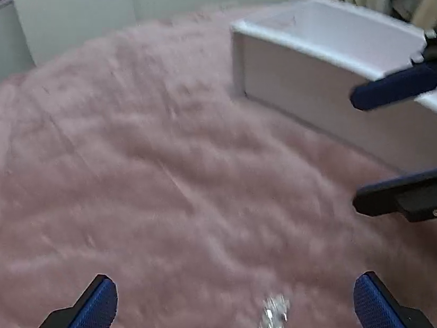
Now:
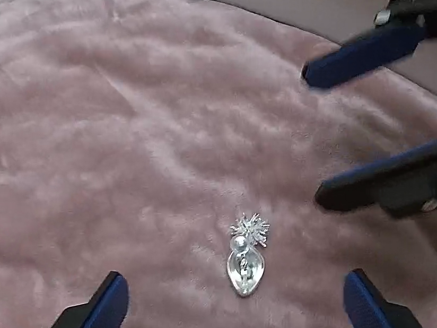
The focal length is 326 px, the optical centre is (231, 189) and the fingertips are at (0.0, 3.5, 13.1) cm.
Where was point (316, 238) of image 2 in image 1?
[321, 313]
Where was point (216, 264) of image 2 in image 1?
out of view
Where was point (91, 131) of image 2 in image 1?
[161, 224]
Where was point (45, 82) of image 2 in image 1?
[118, 173]
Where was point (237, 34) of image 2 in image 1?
[274, 140]
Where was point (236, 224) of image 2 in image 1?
[266, 301]
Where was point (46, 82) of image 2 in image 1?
[119, 173]
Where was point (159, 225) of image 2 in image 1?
[213, 300]
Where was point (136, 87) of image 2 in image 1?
[194, 187]
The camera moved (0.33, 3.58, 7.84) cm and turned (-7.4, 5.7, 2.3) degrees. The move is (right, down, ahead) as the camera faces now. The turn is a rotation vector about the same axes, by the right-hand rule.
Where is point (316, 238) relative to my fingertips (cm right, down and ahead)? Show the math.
Match in image 1: (321, 313)
Lens distortion: too large to triangulate
Estimated depth ≈ 16.7 cm
Right of the camera ≈ 4.5 cm
Down from the camera ≈ 2.6 cm
From the fingertips = (right, down, depth) − fingertips = (4.5, 2.6, 16.7) − (0.0, 3.5, 13.1) = (4.5, -0.9, 3.6) cm
Between the fingers? no
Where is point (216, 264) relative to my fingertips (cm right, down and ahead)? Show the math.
Match in image 1: out of view, so can't triangulate
Estimated depth ≈ 16.0 cm
Right of the camera = (x − centre x) × depth / focal length = (216 − 231) × 16.0 / 326 = -0.7 cm
Down from the camera = (y − centre y) × depth / focal length = (264 − 189) × 16.0 / 326 = 3.7 cm
From the fingertips = (right, down, depth) − fingertips = (-0.7, 3.7, 16.0) − (0.0, 3.5, 13.1) = (-0.7, 0.2, 2.9) cm
Between the fingers? no
